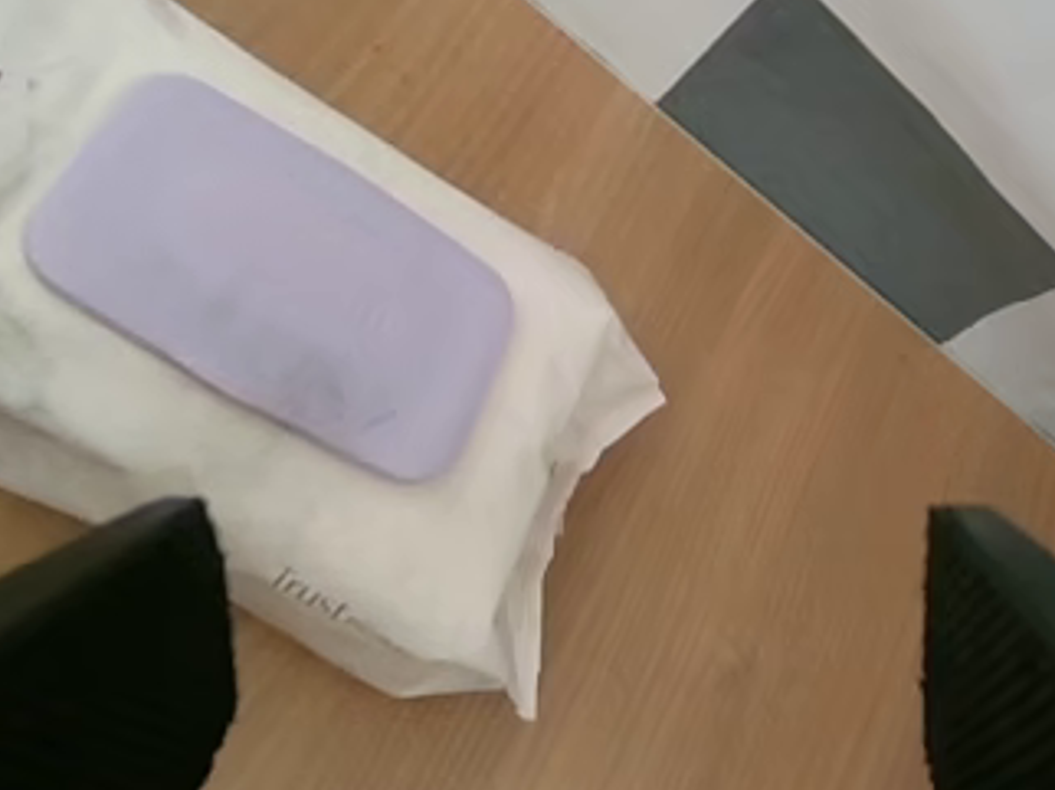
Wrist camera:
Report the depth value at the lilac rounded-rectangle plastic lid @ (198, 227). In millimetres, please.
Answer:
294 mm
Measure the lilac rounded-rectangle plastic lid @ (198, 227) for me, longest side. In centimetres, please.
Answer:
11.1 cm
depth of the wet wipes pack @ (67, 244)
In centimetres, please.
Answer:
27.6 cm
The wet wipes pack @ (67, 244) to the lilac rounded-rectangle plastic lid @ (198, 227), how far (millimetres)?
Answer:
28 mm
